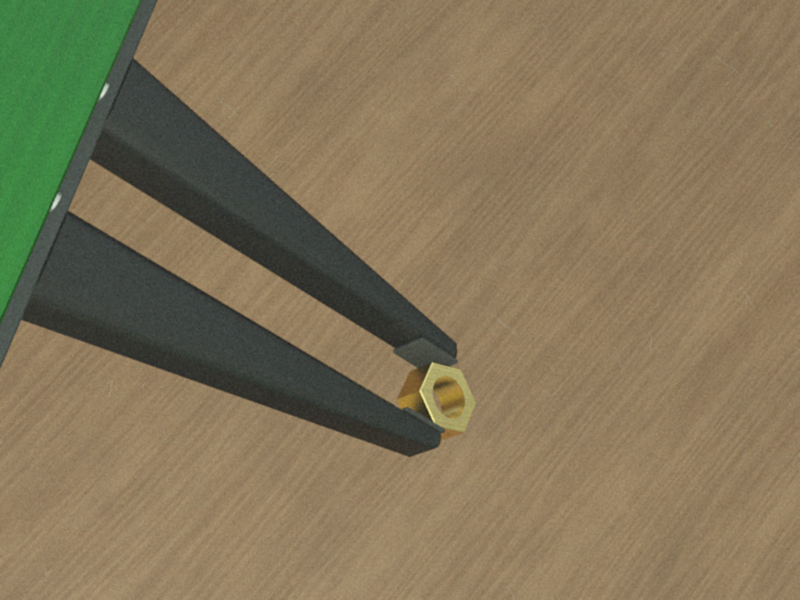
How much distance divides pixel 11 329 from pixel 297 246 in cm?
8.7

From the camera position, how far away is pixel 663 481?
1.703 ft

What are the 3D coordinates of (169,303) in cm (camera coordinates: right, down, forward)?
(-5.5, 0.1, 28.8)

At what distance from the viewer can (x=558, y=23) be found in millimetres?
589

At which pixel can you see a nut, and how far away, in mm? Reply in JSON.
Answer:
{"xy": [448, 395], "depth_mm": 355}

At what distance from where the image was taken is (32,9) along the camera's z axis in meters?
0.277

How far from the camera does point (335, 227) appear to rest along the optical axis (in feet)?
1.829

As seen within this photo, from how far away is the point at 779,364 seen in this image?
53.4cm

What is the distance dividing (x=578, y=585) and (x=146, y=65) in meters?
0.317

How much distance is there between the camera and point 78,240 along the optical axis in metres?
0.276

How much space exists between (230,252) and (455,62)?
0.143m

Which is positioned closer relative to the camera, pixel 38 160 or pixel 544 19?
pixel 38 160

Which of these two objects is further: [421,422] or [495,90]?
[495,90]

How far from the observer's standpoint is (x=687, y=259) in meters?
0.550

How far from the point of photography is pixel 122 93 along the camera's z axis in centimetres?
29.7

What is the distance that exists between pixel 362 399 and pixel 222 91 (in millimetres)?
298

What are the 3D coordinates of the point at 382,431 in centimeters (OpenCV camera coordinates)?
(-0.5, 3.6, 32.6)

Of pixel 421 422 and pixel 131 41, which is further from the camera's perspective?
pixel 421 422
